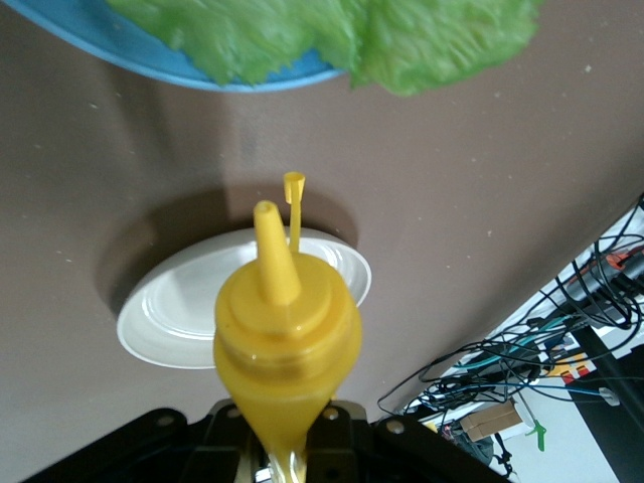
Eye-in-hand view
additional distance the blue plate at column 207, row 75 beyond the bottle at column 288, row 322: 5.3 cm
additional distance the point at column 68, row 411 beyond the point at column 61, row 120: 25.2 cm
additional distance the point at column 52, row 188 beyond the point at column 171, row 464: 9.3 cm
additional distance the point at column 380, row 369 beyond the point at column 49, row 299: 45.6 cm
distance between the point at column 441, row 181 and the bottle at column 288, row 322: 23.4 cm
